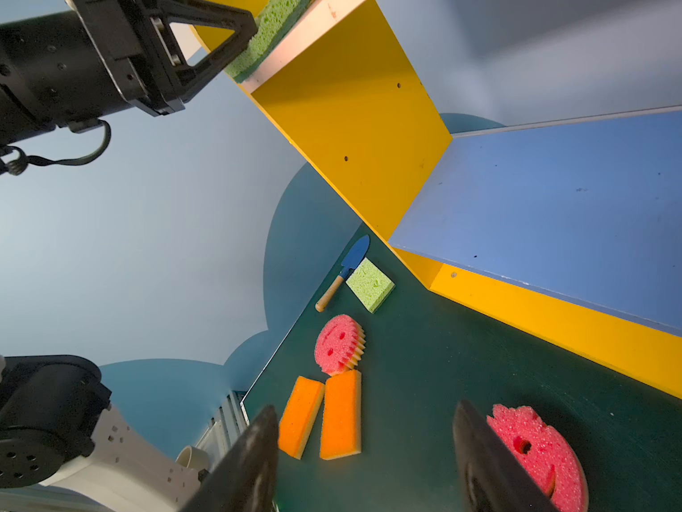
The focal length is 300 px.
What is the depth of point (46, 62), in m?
0.17
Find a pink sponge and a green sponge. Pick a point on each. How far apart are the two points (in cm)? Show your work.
Pink sponge: pixel (542, 451), depth: about 29.2 cm
Green sponge: pixel (367, 282), depth: about 63.5 cm
Offset across the image: about 19.8 cm
Depth offset = 63.5 - 29.2 = 34.3 cm
Distance = sqrt(offset across the image^2 + depth offset^2) = sqrt(19.8^2 + 34.3^2) = 39.6 cm
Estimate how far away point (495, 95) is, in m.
0.51
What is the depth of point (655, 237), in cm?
23.9
